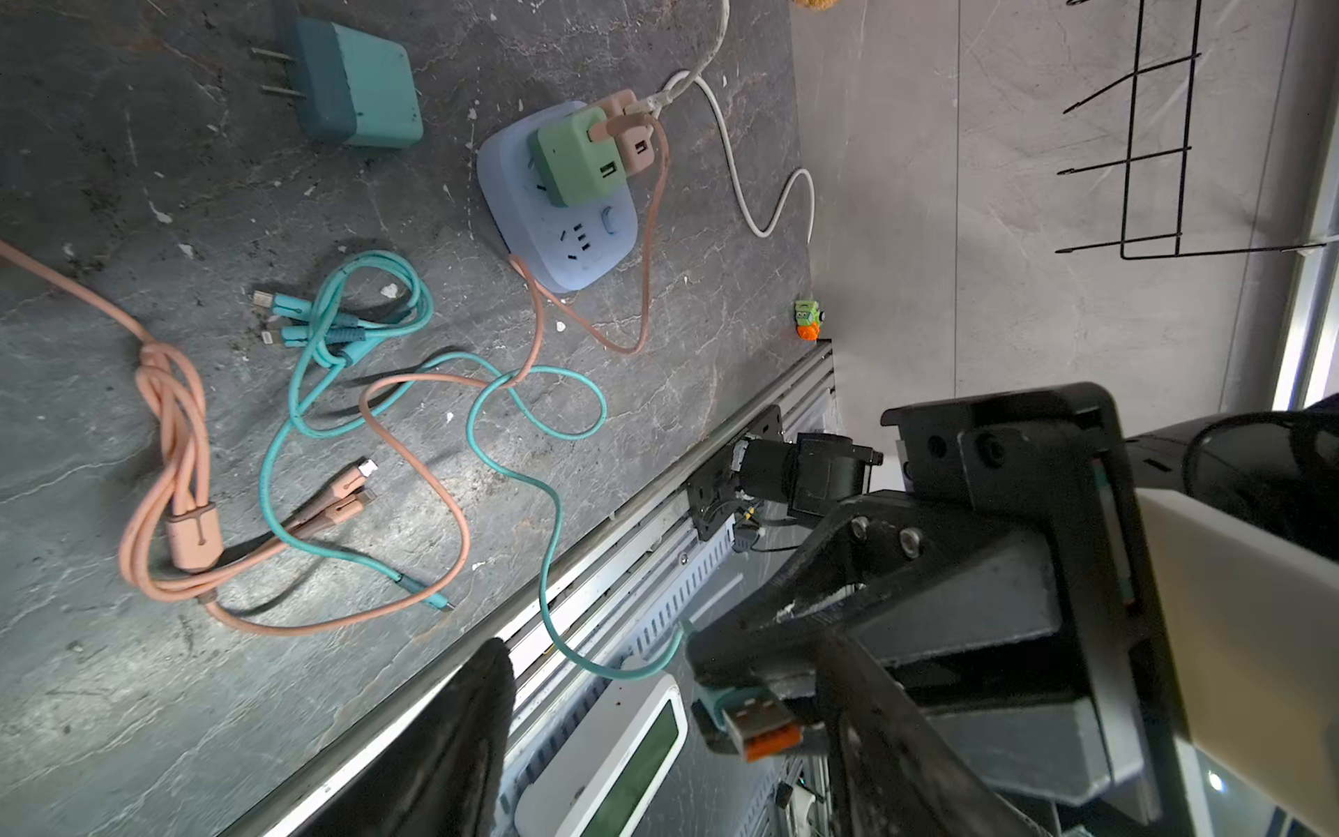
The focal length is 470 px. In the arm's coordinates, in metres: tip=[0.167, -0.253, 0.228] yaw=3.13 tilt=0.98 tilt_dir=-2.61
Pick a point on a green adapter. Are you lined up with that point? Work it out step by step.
Green adapter: at (580, 158)
Going straight down, the gripper lands at: (326, 505)
Error right in the image ≈ 0.097 m
Error up in the image ≈ 0.167 m
Image right, in the arm's axes = (cos(yaw), sin(yaw)) = (cos(3.13), sin(3.13)) = (-1.000, 0.012)
Image up, in the arm's axes = (-sin(yaw), cos(yaw)) = (-0.012, -1.000)
Move = error right × image right + error up × image up = 0.097 × (-1.000, 0.012) + 0.167 × (-0.012, -1.000) = (-0.099, -0.166) m
Target = tip + move = (0.167, -0.253) + (-0.099, -0.166) = (0.068, -0.419) m
Distance to move = √((-0.099)² + (-0.166)²) = 0.193 m
Lined up (within 0.02 m)? 0.193 ≥ 0.02, so no
